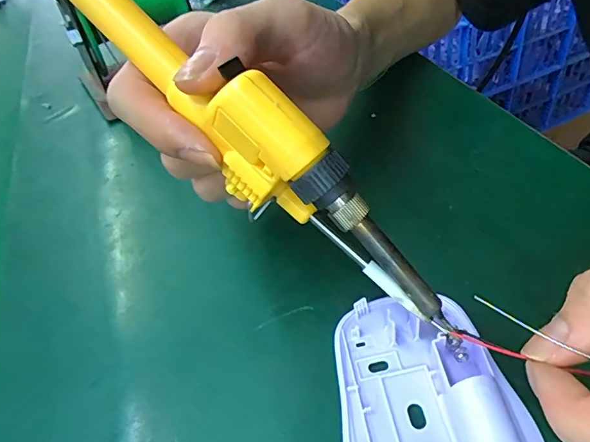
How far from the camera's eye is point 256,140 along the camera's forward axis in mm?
144

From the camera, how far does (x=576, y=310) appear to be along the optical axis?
13.3 centimetres

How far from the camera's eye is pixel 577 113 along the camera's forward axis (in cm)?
74.7

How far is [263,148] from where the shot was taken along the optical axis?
14.4cm

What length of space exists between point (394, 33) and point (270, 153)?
7.34 inches

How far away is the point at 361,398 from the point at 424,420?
0.90 inches

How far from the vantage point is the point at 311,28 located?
176 millimetres

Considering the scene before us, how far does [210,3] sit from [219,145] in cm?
38.1

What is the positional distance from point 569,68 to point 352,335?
700mm

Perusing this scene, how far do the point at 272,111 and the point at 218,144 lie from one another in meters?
0.03

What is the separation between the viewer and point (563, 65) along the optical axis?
25.71 inches

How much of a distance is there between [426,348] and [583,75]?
28.60 inches

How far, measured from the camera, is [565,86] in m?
0.70

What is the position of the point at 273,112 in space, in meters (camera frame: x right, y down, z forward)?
(-0.006, -0.034, 0.141)

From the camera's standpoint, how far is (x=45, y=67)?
0.41 m

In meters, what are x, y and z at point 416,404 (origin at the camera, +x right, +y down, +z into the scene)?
(0.044, 0.065, 0.163)

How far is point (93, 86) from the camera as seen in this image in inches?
13.76

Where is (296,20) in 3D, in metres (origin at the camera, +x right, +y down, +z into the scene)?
(0.001, -0.078, 0.172)
